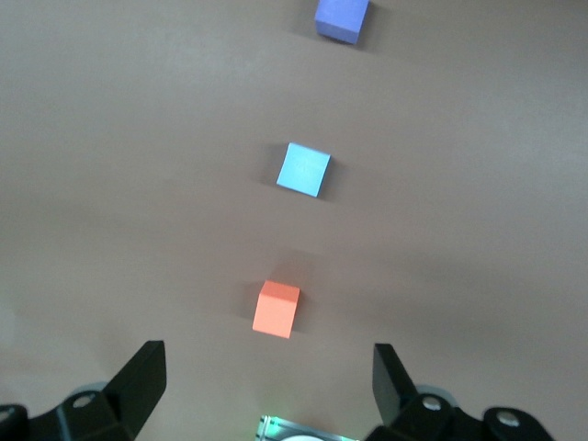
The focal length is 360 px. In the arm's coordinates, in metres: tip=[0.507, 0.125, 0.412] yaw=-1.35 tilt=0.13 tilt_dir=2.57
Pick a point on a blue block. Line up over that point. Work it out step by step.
Blue block: at (337, 17)
Where the gripper would land: (311, 205)
Offset right in the image: about 0.037 m
Offset up in the image: about 0.254 m
Image right, in the arm's axes = (cos(yaw), sin(yaw)) = (cos(-1.35), sin(-1.35)) = (0.219, -0.976)
Image up, in the arm's axes = (-sin(yaw), cos(yaw)) = (0.976, 0.219)
Move = offset right * image right + offset up * image up = 0.037 * (0.219, -0.976) + 0.254 * (0.976, 0.219) = (0.256, 0.020) m
New position = tip + move = (0.507, 0.125) + (0.256, 0.020) = (0.763, 0.145) m
Distance to move = sqrt(0.256^2 + 0.020^2) = 0.257 m
Already lined up (within 0.02 m)? 0.257 >= 0.02, so no
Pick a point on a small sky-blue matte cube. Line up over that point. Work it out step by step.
Small sky-blue matte cube: at (305, 164)
Where the gripper would land: (311, 205)
Offset right in the image: about -0.006 m
Offset up in the image: about 0.067 m
Image right, in the arm's axes = (cos(yaw), sin(yaw)) = (cos(-1.35), sin(-1.35)) = (0.219, -0.976)
Image up, in the arm's axes = (-sin(yaw), cos(yaw)) = (0.976, 0.219)
Move = offset right * image right + offset up * image up = -0.006 * (0.219, -0.976) + 0.067 * (0.976, 0.219) = (0.064, 0.021) m
New position = tip + move = (0.507, 0.125) + (0.064, 0.021) = (0.571, 0.146) m
Distance to move = sqrt(0.064^2 + 0.021^2) = 0.067 m
Already lined up (within 0.02 m)? 0.067 >= 0.02, so no
